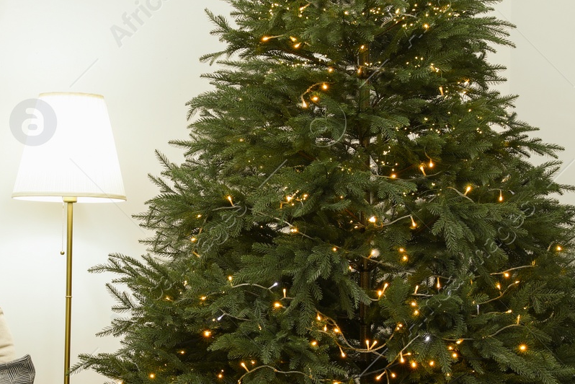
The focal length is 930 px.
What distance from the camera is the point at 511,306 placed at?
7.82 feet

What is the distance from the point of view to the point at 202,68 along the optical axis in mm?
3449

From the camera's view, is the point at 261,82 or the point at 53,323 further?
the point at 53,323

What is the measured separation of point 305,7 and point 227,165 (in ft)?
1.51

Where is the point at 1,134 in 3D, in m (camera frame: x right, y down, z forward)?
(-1.01, -0.21, 3.22)

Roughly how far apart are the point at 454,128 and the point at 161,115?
128cm

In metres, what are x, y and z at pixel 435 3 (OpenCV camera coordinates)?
(0.38, -0.48, 2.53)

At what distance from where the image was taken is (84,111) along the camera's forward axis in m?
2.97

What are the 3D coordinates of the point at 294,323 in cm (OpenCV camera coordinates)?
(2, 33, 231)

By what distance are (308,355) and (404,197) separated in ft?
1.52

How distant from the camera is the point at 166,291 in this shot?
8.17 ft

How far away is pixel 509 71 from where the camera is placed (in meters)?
3.67

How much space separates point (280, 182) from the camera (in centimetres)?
236

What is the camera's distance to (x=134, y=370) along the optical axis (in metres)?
2.54

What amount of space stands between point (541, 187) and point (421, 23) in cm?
53

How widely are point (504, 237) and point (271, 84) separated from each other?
28.2 inches

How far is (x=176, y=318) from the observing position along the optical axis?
2446mm

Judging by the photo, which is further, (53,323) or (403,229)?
(53,323)

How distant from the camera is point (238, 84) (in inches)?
103

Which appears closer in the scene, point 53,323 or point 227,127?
point 227,127

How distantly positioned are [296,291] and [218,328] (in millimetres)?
267
